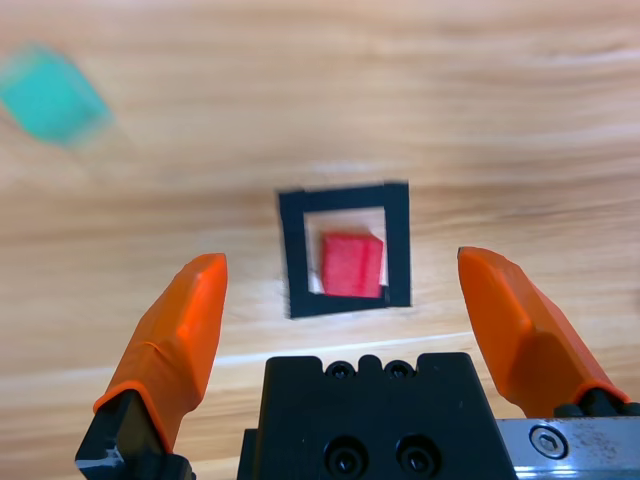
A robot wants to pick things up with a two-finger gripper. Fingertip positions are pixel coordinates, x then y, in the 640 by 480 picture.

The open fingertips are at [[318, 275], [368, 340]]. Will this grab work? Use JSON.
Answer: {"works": false, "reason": "finger_hits_object"}

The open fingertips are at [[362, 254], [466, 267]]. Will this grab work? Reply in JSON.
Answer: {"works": false, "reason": "finger_hits_object"}

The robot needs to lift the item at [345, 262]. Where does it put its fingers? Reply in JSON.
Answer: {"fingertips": [[307, 262], [389, 262]]}

